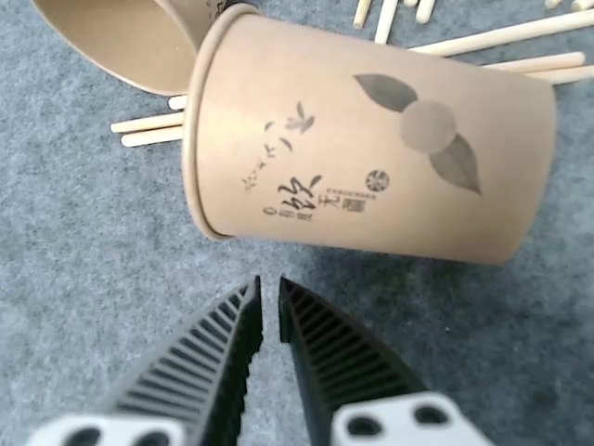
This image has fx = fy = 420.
**Question:** If you measured the paper cup at (371, 158) with a tape, what would you get along its longest side?
**Answer:** 8.0 centimeters

**Question:** Set the gripper width for the paper cup at (371, 158): how wide is it?
**Answer:** 4.9 centimeters

**Question:** Tell me how far into the scene the paper cup at (371, 158) sits, measured from the camera.
**Answer:** 9.1 centimeters

